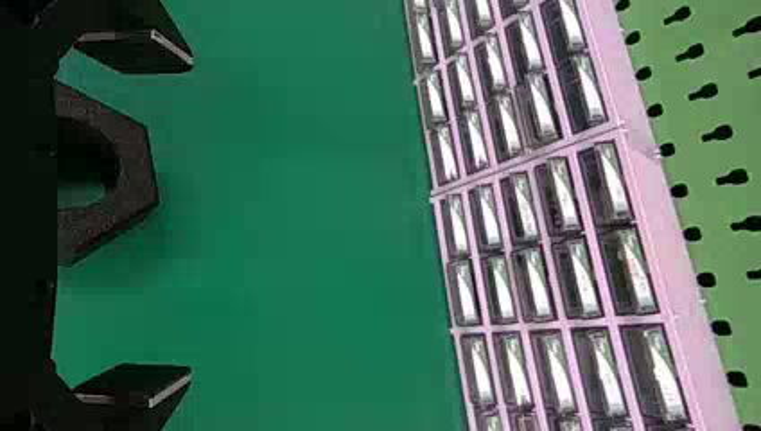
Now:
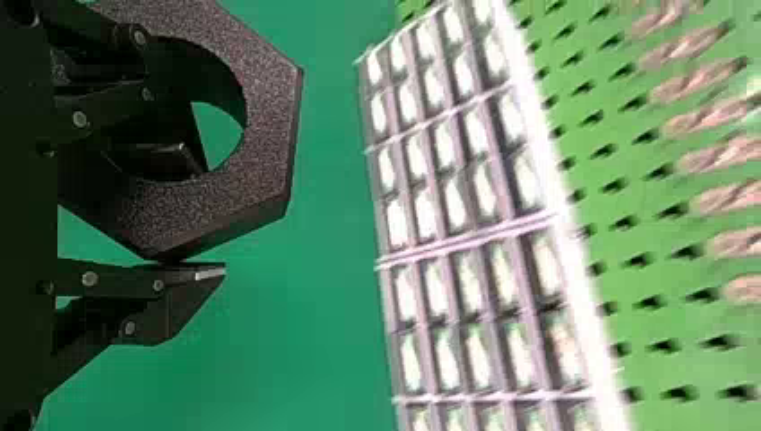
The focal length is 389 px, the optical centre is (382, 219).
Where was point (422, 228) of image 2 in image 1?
[476, 156]
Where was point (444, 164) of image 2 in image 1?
[496, 83]
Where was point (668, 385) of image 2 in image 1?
out of view
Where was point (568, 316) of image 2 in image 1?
[635, 237]
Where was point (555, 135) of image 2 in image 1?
[627, 42]
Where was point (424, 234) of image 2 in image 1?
[478, 161]
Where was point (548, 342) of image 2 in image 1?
[617, 262]
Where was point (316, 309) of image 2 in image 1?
[367, 240]
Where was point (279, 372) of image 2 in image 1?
[332, 297]
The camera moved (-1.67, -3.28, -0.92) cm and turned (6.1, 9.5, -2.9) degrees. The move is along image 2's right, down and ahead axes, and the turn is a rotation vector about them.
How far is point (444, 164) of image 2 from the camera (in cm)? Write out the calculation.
Match in image 1: (496, 83)
Lens distortion: small
Without the rotation = (496, 83) rotated by (-6.1, -9.5, 2.9) degrees = (432, 136)
Shift in y = 136 - 164 = -28 px
Pixels from centre = 136 - 219 = -83 px
Depth = (focal length * move down - pixels from centre * move ahead) / shift = (389 * (-3.28) - (-83) * (-0.92)) / (-28) = (-1275.92 - 76.36) / (-28) = -1352.28 / (-28) = 48.3 cm
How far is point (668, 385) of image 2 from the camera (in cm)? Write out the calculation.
Match in image 1: out of view, so can't triangulate
Depth by eye ~ 42.8 cm
